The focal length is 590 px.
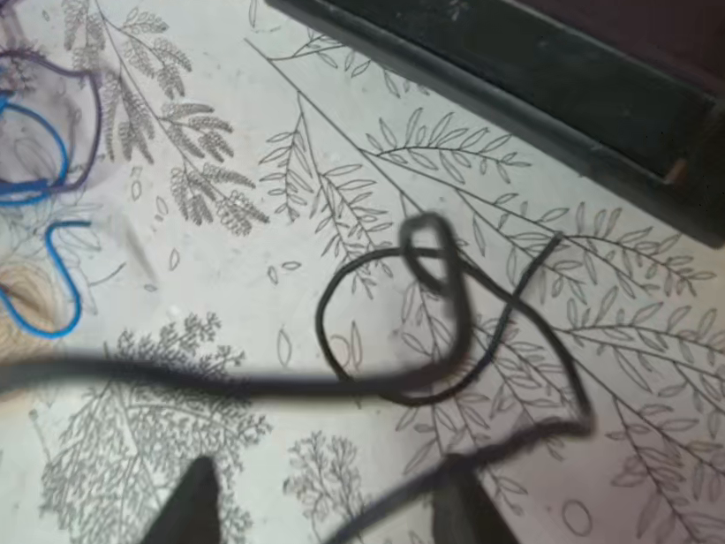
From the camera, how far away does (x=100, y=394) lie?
0.541ft

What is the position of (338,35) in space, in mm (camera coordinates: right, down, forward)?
(-6, -55, 140)

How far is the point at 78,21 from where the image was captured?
0.617 feet

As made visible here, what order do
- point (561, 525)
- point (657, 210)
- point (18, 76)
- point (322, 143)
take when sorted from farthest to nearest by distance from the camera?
point (18, 76)
point (322, 143)
point (561, 525)
point (657, 210)

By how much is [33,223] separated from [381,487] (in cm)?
12.4

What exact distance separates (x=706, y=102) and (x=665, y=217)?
0.95 inches

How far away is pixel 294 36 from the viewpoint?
6.85 inches

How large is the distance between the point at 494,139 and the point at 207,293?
0.088 m

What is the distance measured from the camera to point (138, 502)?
159 millimetres

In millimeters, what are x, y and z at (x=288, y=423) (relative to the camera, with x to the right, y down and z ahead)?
(-19, 34, 156)

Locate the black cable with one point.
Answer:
[131, 368]

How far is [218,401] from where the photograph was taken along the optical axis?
0.160 metres

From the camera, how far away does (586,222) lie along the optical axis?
153mm

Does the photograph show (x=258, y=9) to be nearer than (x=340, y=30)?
No

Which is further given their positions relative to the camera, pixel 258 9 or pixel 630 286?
pixel 258 9

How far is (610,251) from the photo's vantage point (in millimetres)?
152

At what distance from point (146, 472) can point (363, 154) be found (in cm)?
9.6

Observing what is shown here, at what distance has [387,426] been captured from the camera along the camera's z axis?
153 millimetres
